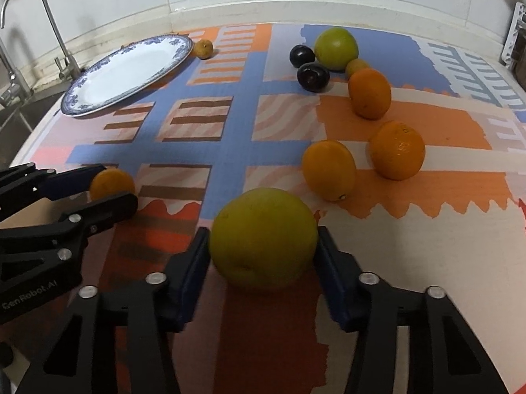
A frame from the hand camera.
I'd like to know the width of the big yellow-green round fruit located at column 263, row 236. Around 0.046 m.
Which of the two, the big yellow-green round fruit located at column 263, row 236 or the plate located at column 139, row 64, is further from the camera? The plate.
